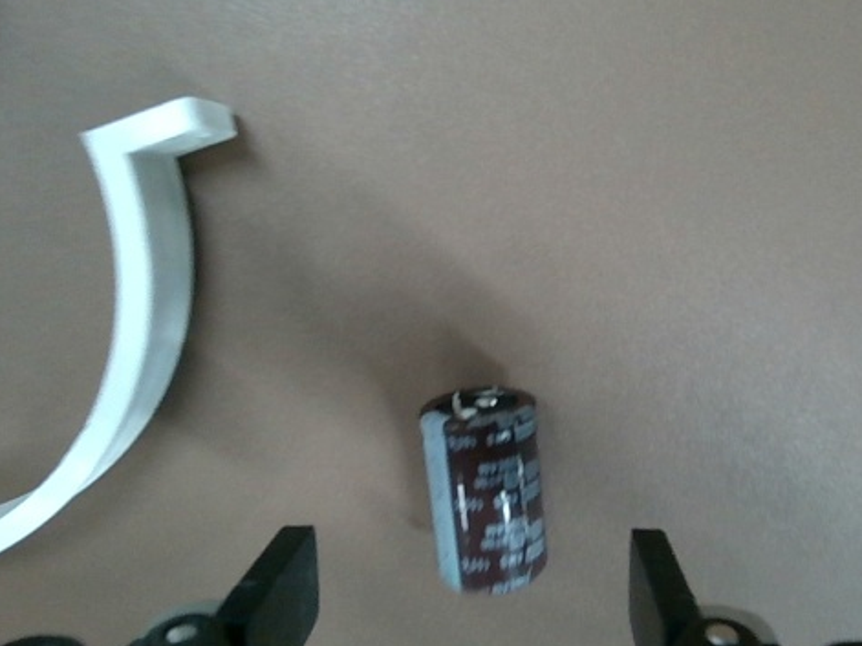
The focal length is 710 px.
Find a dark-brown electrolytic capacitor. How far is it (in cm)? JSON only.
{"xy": [489, 491], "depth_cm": 17.6}
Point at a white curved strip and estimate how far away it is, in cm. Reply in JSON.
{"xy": [127, 343], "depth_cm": 16.3}
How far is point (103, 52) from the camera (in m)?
0.175
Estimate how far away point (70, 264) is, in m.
0.184
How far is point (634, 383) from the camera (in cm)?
20.2
